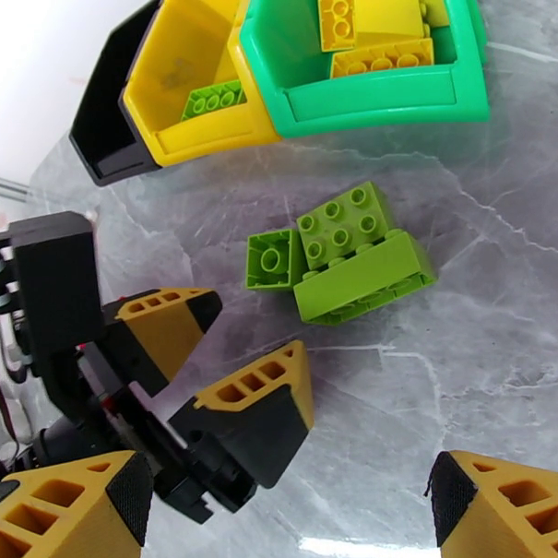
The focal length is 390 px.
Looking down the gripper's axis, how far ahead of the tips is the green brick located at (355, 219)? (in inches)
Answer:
5.0 inches or so.
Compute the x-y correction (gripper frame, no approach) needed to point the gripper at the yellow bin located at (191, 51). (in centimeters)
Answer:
Aligning the claw with the yellow bin located at (191, 51) in the tool frame takes 8.6 centimeters to the left and 13.2 centimeters up.
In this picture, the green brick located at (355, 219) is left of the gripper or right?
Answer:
Right, judging by the image.
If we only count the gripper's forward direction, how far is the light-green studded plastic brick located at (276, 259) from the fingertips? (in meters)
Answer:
0.147 meters forward.
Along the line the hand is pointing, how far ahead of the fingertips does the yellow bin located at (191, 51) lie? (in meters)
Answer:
0.286 meters in the pointing direction.
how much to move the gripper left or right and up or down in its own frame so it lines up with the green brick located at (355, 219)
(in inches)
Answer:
Aligning the claw with the green brick located at (355, 219) in the tool frame takes 1.2 inches to the right and 1.0 inches up.
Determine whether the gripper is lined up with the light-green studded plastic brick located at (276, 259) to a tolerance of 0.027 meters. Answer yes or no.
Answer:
yes
